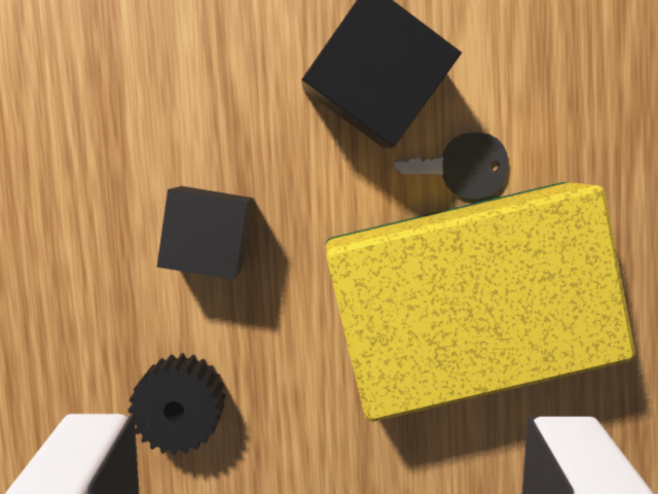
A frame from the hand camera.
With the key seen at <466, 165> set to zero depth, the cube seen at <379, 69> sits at -4.1 centimeters.
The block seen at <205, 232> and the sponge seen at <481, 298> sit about 10.3 centimeters from each other.
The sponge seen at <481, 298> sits 26.2 centimeters from the camera.
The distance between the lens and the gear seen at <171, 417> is 28.7 centimeters.
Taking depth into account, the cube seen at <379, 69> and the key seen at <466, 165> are 6.2 centimeters apart.
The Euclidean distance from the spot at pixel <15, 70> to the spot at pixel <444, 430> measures 22.7 centimeters.
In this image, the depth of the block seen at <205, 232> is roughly 26.5 centimeters.
